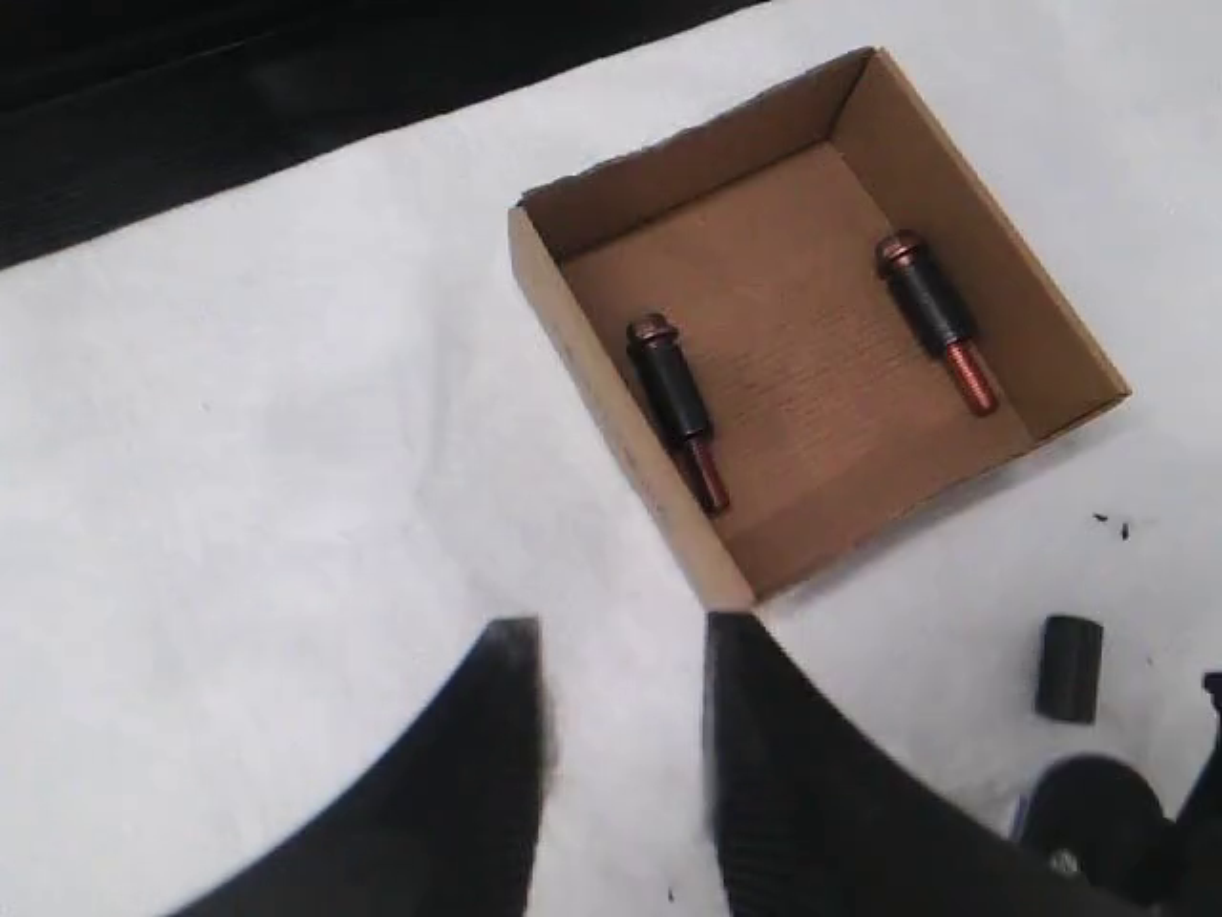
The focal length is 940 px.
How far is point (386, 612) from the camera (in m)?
0.322
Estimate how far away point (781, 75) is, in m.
0.399
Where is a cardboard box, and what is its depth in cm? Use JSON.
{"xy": [739, 228], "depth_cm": 37.3}
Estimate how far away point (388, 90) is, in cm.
39.1
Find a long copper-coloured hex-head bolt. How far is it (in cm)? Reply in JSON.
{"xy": [930, 304], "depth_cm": 35.3}
